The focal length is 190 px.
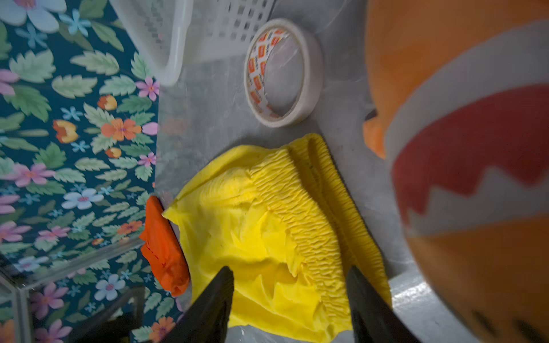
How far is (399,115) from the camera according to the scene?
88 mm

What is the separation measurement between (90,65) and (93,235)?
0.63m

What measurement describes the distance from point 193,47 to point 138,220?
3.025 feet

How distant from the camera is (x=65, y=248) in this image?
2.209 ft

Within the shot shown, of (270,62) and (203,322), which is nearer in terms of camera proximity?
(203,322)

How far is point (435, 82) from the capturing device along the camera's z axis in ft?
0.24

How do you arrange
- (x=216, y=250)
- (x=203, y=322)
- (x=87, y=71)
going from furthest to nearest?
(x=87, y=71) > (x=216, y=250) > (x=203, y=322)

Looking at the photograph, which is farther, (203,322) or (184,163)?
(184,163)

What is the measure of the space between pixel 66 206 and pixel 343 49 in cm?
84.7

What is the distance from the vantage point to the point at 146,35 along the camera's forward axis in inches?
7.19

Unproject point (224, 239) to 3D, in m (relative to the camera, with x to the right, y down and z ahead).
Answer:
(-0.106, 0.119, 0.326)

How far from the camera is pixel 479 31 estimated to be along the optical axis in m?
0.06

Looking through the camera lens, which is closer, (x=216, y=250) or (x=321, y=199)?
(x=321, y=199)

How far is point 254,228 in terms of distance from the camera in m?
0.22

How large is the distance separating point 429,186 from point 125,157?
74.4 cm

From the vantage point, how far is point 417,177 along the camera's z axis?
0.258ft

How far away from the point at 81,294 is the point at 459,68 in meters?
1.16

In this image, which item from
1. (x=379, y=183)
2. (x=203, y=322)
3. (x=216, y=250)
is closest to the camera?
(x=203, y=322)

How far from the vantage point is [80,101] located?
42.4 cm

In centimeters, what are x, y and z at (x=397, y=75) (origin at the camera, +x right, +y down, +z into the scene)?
(5.1, -4.0, 9.0)

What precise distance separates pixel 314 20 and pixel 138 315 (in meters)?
0.37

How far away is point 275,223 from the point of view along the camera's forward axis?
198mm

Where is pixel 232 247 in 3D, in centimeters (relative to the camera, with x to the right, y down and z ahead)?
(-9.0, 12.7, 31.6)
